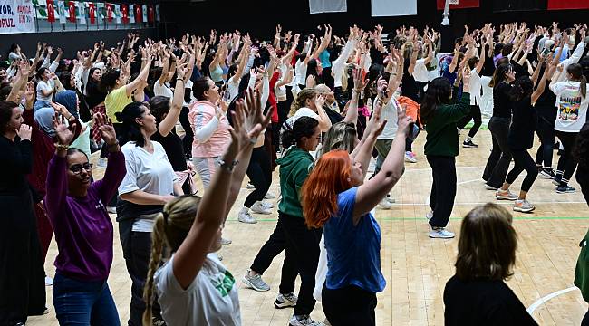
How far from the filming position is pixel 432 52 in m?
14.6

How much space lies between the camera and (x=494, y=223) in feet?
9.46

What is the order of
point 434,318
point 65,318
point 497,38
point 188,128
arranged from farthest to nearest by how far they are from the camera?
point 497,38 → point 188,128 → point 434,318 → point 65,318

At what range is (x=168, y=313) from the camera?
2738mm

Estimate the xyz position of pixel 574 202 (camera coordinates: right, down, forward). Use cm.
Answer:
(328, 46, 876)

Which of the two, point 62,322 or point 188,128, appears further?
point 188,128

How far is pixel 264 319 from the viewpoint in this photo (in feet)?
18.4

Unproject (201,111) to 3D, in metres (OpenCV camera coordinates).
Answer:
(-0.83, -0.46, 6.67)

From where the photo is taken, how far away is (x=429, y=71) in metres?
15.6

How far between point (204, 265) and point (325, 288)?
124 centimetres

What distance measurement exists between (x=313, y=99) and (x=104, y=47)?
52.7 feet

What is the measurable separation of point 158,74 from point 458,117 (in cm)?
451

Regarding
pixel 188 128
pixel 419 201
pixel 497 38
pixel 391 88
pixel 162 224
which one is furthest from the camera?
pixel 497 38

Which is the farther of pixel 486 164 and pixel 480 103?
pixel 480 103

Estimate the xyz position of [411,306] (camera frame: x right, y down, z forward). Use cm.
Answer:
(90, 110, 575)

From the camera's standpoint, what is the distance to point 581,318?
17.8ft

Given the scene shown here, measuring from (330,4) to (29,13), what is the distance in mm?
11048

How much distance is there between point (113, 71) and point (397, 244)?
12.8 ft

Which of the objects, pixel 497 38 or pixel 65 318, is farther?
pixel 497 38

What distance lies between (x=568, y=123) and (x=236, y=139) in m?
7.03

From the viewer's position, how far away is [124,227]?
4.84m

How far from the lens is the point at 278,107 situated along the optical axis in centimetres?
1146

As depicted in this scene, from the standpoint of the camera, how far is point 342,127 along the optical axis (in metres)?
4.80
